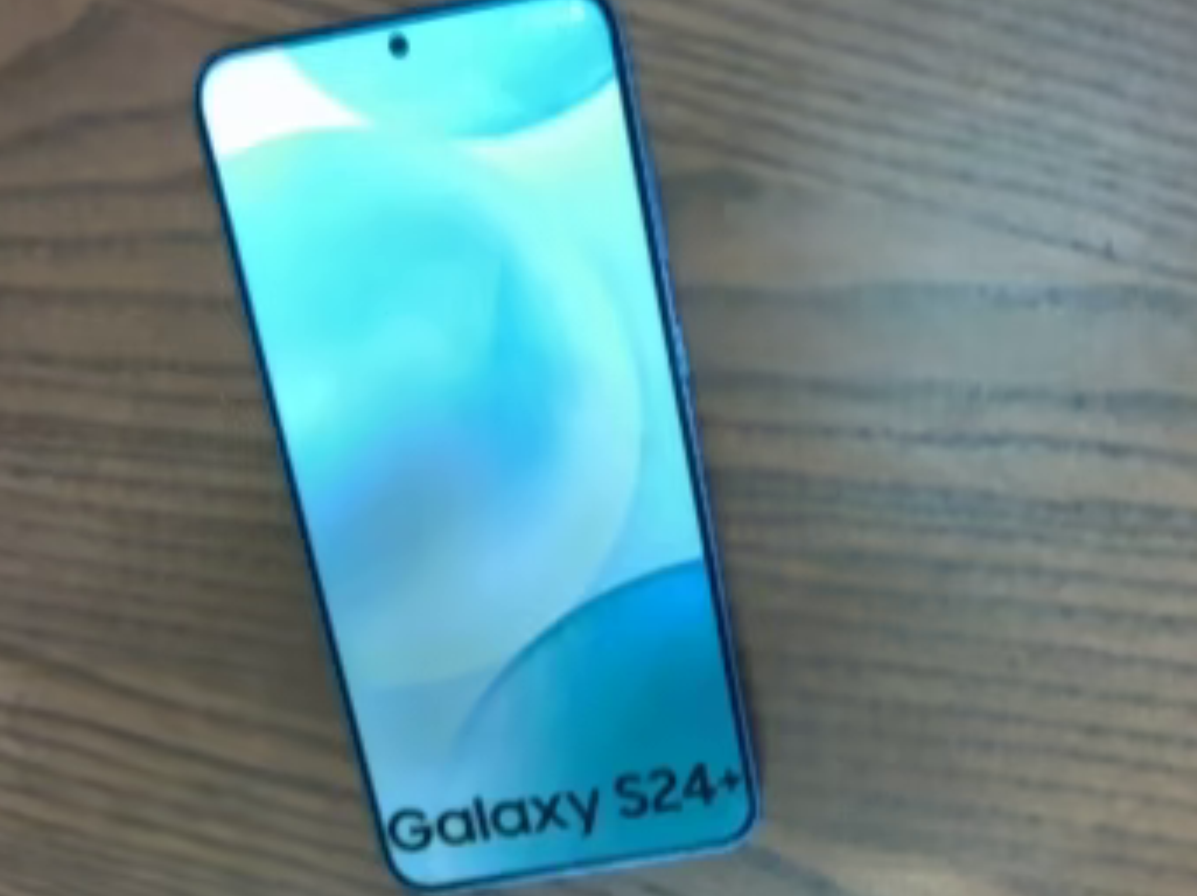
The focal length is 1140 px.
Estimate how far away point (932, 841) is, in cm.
23.1
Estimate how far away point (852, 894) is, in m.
0.233
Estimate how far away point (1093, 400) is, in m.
0.212
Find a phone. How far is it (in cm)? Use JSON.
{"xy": [425, 148], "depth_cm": 19.4}
